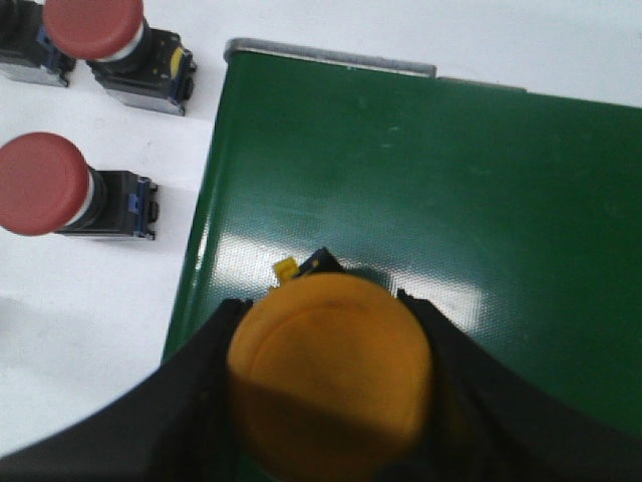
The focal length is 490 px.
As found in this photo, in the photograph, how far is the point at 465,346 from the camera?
96 mm

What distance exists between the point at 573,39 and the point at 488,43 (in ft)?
0.139

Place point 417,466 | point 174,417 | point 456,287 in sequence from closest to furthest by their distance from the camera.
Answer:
point 174,417, point 417,466, point 456,287

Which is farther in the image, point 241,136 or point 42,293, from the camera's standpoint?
point 42,293

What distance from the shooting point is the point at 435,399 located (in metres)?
0.095

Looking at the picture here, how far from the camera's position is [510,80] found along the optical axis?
249 millimetres

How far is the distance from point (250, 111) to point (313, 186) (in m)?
0.037

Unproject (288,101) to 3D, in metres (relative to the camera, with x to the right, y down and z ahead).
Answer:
(-0.012, -0.043, 0.181)

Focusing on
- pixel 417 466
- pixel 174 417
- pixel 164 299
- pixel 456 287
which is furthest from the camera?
pixel 164 299

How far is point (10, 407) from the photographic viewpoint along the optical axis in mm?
238

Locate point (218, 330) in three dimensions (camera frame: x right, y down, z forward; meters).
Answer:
(-0.022, 0.023, 0.102)

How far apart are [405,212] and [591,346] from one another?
0.075m

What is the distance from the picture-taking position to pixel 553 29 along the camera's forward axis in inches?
9.92

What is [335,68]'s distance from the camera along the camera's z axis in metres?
0.181

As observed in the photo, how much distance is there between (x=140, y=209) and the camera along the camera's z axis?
0.227m

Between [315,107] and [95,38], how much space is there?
3.36 inches

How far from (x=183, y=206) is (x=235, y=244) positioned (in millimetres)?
84

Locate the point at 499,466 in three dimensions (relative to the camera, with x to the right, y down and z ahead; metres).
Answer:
(0.025, 0.035, 0.070)

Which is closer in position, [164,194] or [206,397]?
[206,397]

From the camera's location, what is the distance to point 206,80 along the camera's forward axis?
25.7cm

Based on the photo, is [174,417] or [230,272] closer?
[174,417]

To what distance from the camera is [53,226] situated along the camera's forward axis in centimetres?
17.5

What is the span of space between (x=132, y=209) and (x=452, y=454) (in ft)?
0.580
